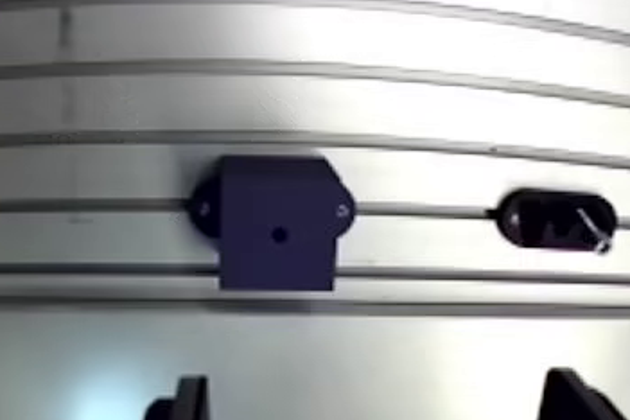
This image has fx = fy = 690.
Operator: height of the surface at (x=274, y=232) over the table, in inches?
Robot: Its height is 2.4 inches.
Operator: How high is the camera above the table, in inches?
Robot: It's 19.0 inches up.
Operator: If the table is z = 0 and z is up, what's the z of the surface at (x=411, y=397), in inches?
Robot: Its height is 0.0 inches.
